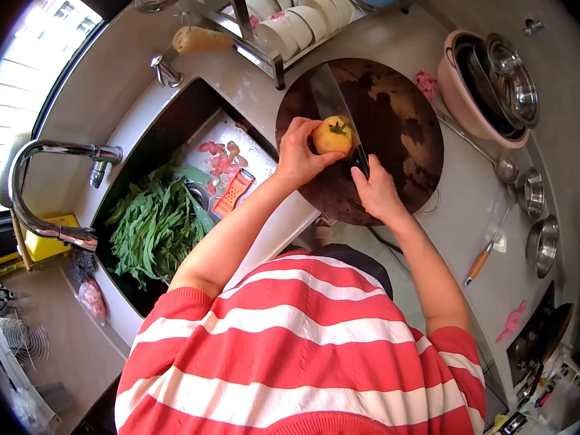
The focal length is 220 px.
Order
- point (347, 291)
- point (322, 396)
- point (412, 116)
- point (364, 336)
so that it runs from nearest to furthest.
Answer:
point (322, 396) → point (364, 336) → point (347, 291) → point (412, 116)

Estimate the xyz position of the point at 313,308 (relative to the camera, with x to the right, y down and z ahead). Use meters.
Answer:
(0.026, 0.104, 0.241)

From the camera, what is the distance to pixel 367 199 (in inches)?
12.87

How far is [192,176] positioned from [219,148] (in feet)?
0.424

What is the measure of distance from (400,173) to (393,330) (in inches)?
12.46

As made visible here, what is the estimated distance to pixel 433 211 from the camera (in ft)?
1.480

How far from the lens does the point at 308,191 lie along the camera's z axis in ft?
1.383

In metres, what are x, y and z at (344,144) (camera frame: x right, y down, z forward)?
(0.090, -0.123, 0.353)

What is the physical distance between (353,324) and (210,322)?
0.508ft

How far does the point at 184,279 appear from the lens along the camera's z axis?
27.1 centimetres

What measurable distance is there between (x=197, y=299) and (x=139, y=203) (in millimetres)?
523

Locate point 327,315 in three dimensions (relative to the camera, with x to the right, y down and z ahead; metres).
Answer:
(0.043, 0.113, 0.239)

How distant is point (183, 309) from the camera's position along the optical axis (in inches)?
8.21

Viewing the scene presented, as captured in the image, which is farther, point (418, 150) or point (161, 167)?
point (161, 167)

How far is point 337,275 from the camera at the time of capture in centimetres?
33.4

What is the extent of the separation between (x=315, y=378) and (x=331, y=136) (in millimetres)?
341

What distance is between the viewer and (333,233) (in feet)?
4.116

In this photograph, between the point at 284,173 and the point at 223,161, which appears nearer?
the point at 284,173

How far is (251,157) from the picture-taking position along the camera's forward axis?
2.196 ft

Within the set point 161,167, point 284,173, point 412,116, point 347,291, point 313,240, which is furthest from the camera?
point 313,240

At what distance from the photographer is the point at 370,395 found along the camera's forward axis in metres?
0.132

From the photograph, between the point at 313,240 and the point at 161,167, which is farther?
the point at 313,240

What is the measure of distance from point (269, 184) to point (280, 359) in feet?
0.818
